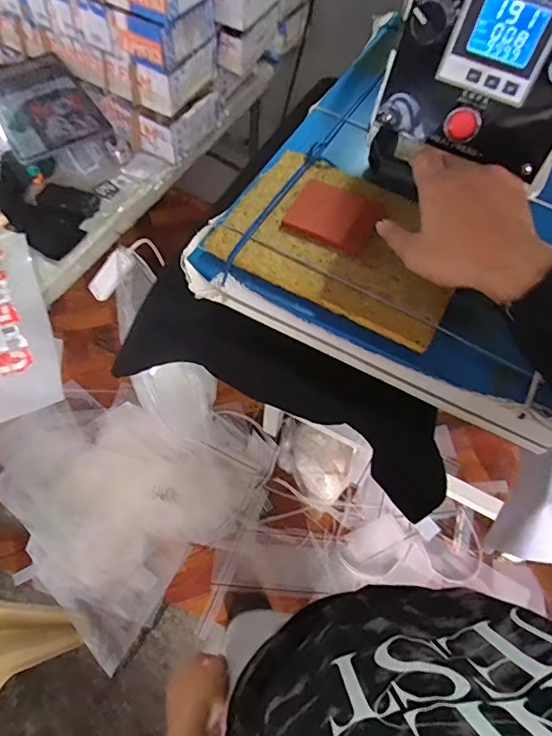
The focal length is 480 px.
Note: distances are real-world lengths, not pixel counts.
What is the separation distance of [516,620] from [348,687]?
12.3 centimetres

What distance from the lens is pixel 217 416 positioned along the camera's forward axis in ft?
4.975

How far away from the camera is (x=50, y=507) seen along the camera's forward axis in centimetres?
142.9

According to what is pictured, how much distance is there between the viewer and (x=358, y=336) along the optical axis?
18.42 inches

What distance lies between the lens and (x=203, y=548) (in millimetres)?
1334

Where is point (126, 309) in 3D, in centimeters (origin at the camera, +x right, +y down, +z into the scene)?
(-31.1, -12.2, 99.2)

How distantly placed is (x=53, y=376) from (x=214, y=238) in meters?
0.423

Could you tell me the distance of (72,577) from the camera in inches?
49.59

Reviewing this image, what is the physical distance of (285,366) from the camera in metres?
0.619

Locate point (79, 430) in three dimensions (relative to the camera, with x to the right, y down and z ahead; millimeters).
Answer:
(-618, 196, 1505)

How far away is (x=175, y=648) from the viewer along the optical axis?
123.6cm

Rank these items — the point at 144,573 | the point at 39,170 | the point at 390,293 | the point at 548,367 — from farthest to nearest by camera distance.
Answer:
the point at 144,573
the point at 39,170
the point at 390,293
the point at 548,367

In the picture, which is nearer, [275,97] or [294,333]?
[294,333]

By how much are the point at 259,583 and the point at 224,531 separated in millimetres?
169

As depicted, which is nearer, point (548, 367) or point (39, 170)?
point (548, 367)

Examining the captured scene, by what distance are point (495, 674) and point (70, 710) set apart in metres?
1.276

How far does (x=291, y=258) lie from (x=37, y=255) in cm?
53.4

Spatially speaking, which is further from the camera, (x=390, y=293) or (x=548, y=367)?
(x=390, y=293)

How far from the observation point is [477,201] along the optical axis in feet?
1.174

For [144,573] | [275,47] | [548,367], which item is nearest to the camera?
[548,367]

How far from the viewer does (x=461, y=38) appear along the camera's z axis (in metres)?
0.373

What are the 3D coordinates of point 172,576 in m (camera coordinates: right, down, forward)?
(-0.280, 0.563, 1.292)

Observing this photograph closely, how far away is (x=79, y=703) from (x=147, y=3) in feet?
4.843
